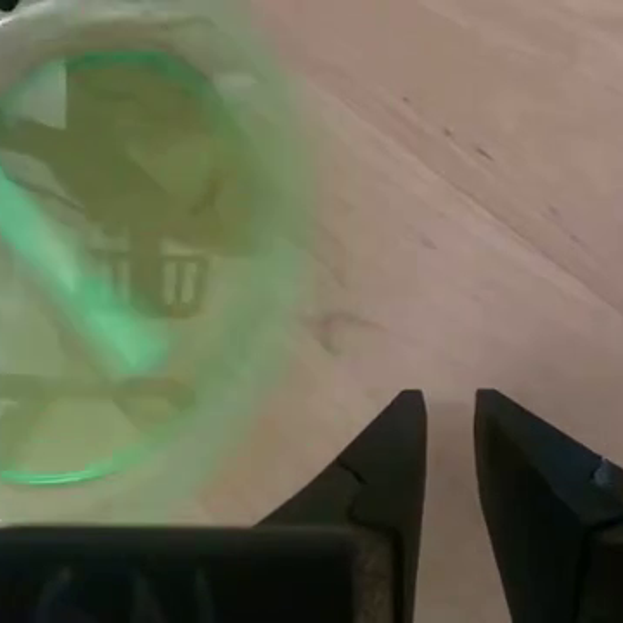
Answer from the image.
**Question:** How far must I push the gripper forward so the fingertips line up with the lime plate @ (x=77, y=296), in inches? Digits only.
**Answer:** 2

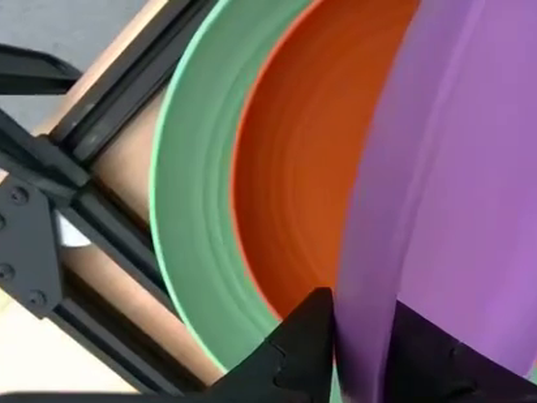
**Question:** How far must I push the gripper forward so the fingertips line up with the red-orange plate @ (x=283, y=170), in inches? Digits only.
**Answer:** 4

